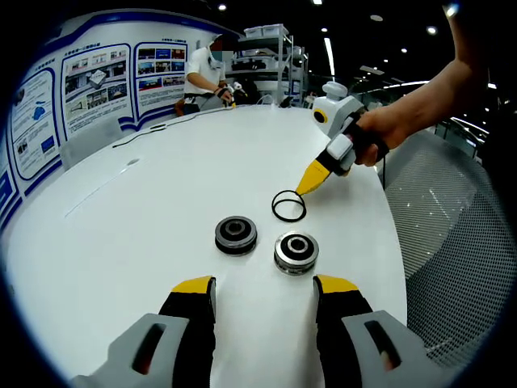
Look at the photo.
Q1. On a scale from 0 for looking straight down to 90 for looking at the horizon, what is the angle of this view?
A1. around 56 deg

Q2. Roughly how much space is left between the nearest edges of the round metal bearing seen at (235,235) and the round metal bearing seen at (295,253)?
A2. around 0.8in

